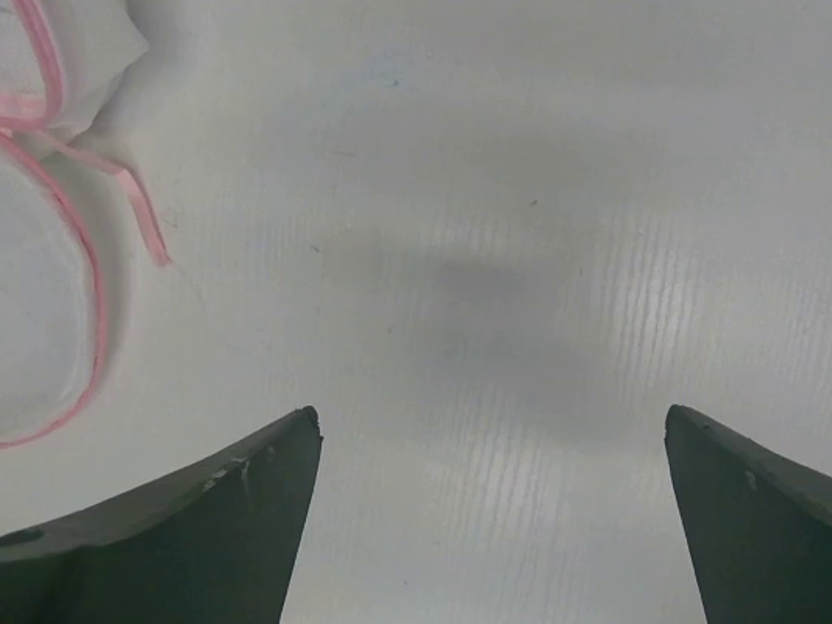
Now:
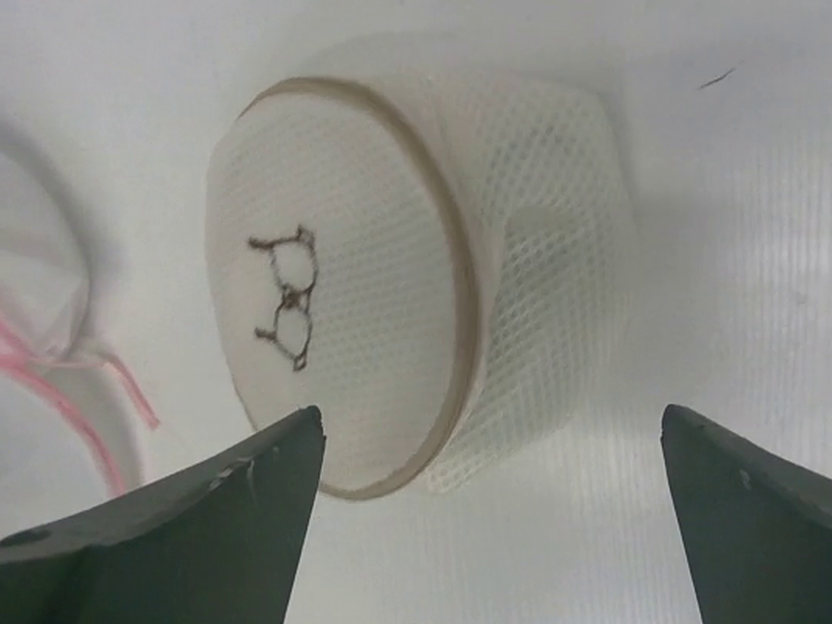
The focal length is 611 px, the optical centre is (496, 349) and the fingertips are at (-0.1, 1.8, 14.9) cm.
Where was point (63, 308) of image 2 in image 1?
[115, 74]
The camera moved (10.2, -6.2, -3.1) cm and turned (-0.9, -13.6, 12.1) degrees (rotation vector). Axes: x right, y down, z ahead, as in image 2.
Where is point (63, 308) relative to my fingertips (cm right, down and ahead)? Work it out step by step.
Match in image 1: (115, 74)
Lens distortion: small
With the camera's turn undone = (115, 74) rotated by (0.9, 13.6, -12.1) degrees = (248, 157)
Parallax in x = 248 − 63 = 185 px
Pixels from centre = 248 − 496 = -248 px
Depth = (focal length × move right − pixels from centre × move ahead) / parallax = (611 × 10.2 − (-248) × (-3.1)) / 185 = (6232.2 − 768.8) / 185 = 5463.4 / 185 = 29.5 cm
Right of the camera ≈ -21.2 cm
Down from the camera ≈ -2.1 cm
From the fingertips = (right, down, depth) − fingertips = (-21.2, -2.1, 29.5) − (-0.1, 1.8, 14.9) = (-21.1, -3.9, 14.6) cm
Between the fingers? no
